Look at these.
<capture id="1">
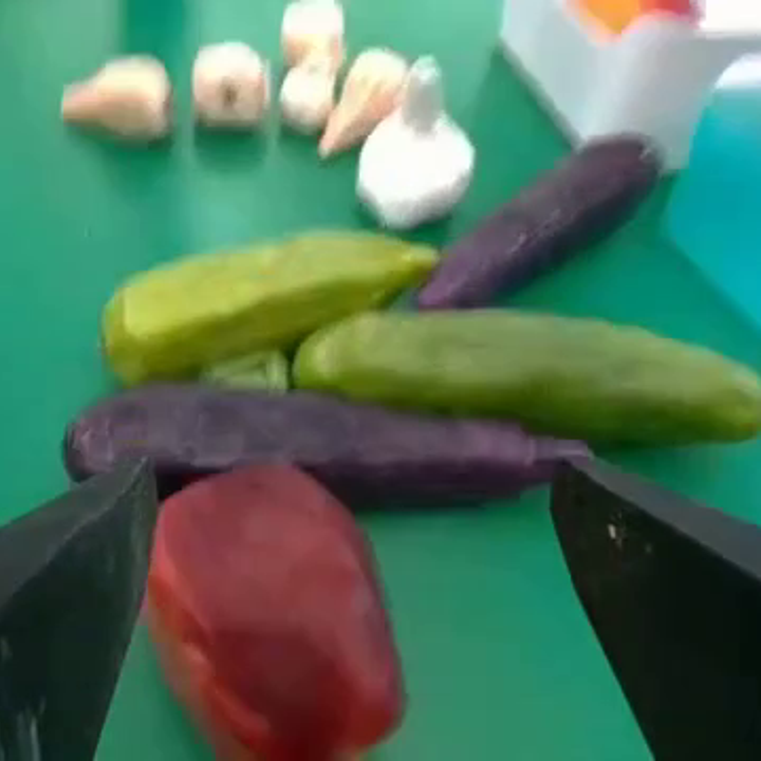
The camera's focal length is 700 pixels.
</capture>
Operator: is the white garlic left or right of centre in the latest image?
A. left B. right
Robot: A
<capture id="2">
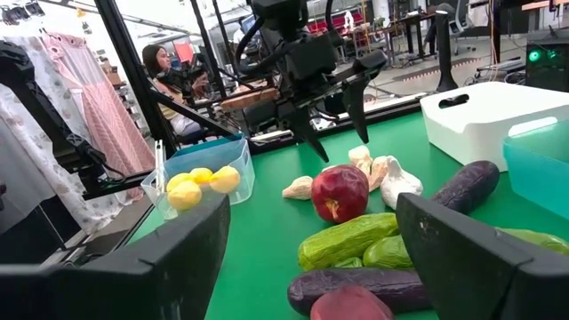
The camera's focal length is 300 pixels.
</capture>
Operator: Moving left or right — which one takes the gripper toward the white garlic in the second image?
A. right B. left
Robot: A
